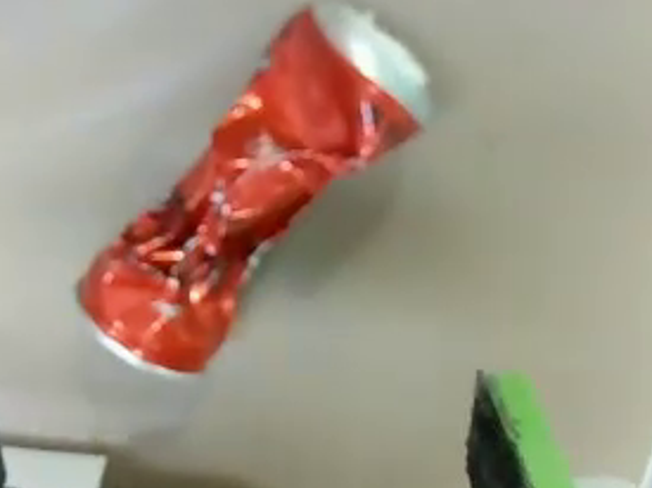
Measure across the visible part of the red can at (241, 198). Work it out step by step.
Physical span ≈ 12.6 cm
Opposite edges: (107, 346), (390, 34)
Span in pixels = √((390 − 107)² + (346 − 34)²) = 421 px
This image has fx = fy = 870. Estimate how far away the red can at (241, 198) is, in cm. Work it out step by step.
Distance from the camera = focal length × physical span ÷ span in pixels = 870 × 12.6 ÷ 421 = 26.0 cm
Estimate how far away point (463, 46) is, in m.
0.29
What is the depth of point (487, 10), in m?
0.28
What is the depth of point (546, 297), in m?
0.30
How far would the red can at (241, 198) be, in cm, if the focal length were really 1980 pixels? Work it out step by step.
Distance from the camera = focal length × physical span ÷ span in pixels = 1980 × 12.6 ÷ 421 = 59.3 cm
